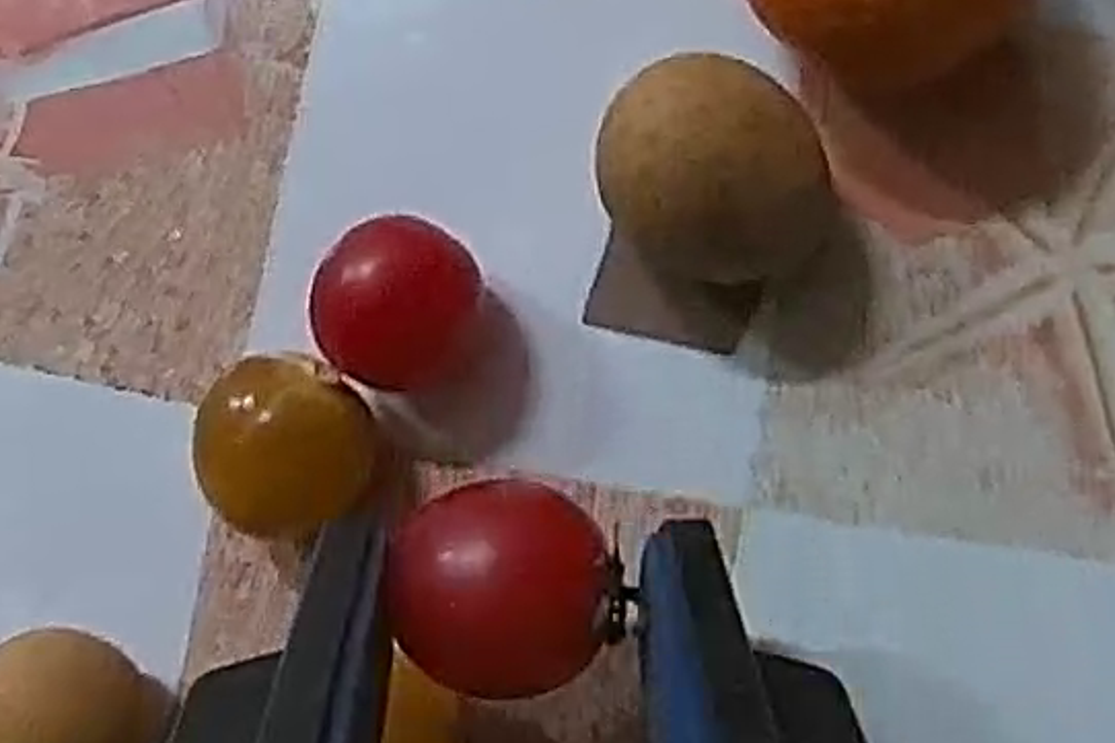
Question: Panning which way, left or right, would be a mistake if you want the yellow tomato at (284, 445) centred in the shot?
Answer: Right.

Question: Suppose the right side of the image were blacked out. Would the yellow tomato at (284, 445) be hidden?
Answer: No.

